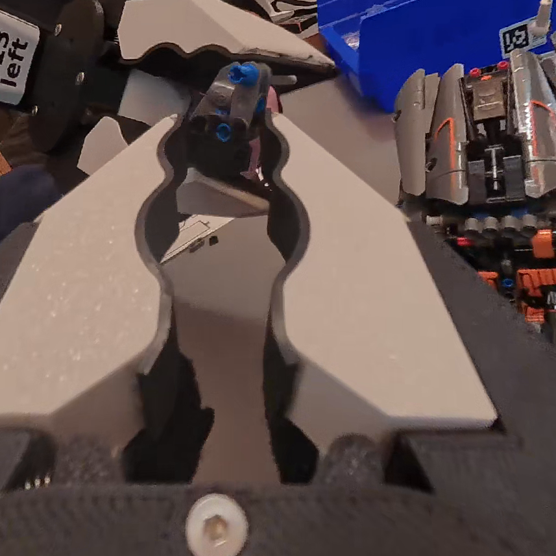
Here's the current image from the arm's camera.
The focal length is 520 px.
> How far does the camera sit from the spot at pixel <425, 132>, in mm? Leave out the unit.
309
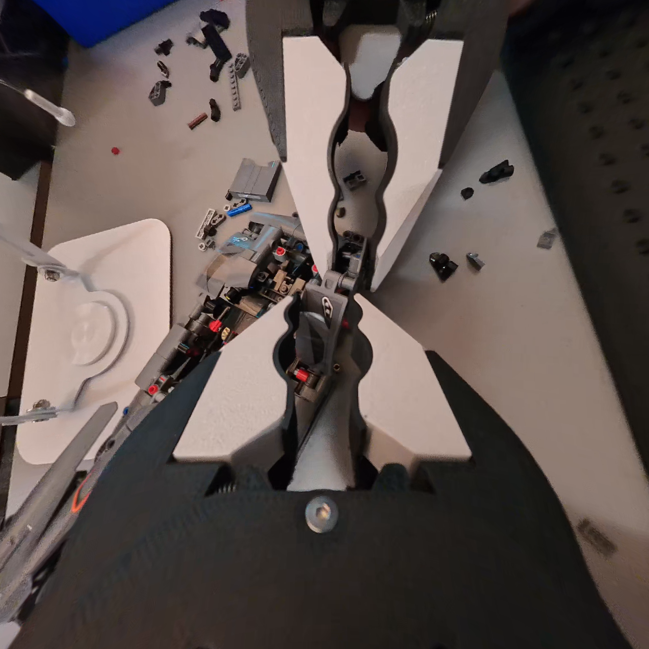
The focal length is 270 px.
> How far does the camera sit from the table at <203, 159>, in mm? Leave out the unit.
288
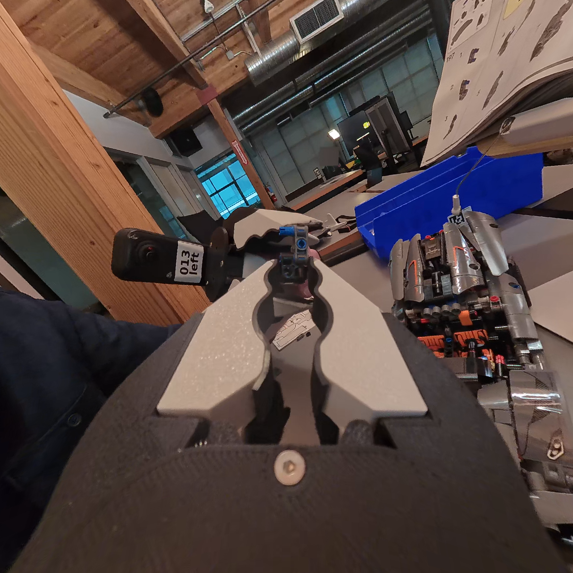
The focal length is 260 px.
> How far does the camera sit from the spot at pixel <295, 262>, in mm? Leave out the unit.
145
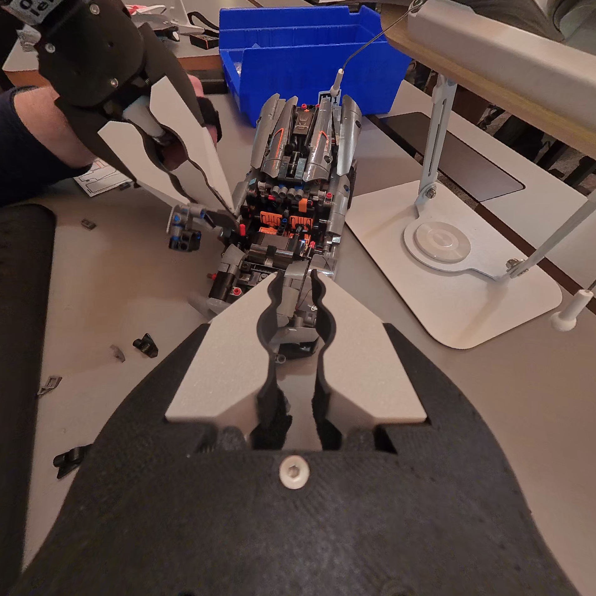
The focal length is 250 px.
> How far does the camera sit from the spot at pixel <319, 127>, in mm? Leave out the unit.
257
